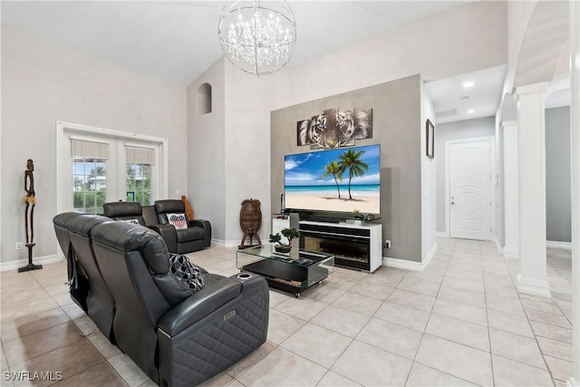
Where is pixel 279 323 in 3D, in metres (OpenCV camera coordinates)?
(-0.09, 1.15, 2.27)

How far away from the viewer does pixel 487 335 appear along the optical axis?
2.05 metres

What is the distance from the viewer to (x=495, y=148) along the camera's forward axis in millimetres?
5418

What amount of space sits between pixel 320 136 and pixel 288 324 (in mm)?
3288

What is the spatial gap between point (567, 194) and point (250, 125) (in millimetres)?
6302

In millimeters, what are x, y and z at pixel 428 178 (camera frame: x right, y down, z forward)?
(2260, -237, 4176)

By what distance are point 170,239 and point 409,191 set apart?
3989mm

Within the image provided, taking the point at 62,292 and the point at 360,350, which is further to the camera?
the point at 62,292

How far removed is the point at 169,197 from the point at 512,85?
20.2 feet

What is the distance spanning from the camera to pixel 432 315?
2.38 m

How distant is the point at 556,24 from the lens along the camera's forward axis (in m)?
2.05

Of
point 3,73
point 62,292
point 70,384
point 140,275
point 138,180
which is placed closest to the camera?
point 140,275

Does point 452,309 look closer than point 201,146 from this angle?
Yes

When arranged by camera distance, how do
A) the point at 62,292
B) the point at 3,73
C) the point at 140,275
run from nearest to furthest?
the point at 140,275, the point at 62,292, the point at 3,73

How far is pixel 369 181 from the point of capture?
3.76 metres

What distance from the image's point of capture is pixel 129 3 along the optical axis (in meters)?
3.64

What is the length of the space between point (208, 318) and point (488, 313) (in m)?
2.58

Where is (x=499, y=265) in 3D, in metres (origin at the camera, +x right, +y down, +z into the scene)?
(3.19, 1.09, 3.88)

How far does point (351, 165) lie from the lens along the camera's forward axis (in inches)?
153

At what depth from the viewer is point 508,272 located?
3.55 meters

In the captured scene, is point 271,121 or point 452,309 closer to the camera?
point 452,309

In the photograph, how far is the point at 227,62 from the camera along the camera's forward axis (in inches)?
200

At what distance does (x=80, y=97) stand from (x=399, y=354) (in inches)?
233
